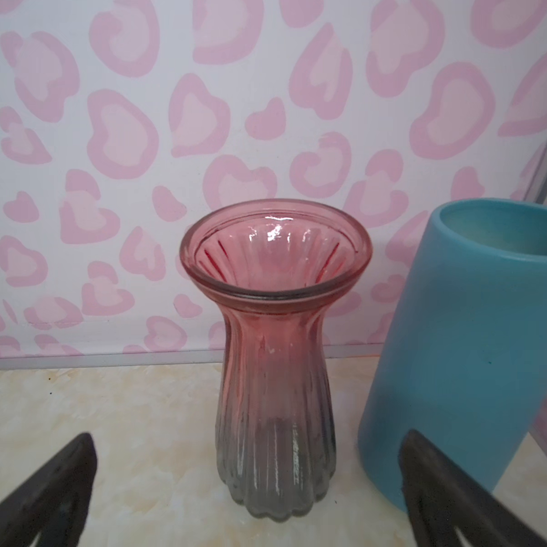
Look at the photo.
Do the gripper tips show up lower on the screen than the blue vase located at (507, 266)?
Yes.
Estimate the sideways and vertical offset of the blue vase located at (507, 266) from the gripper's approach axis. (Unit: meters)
It's 0.118 meters to the right and 0.030 meters up in the gripper's frame.
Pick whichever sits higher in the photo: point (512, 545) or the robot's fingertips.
In the photo, the robot's fingertips appear higher than point (512, 545).
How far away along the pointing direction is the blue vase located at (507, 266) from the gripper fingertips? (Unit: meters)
Roughly 0.059 meters.
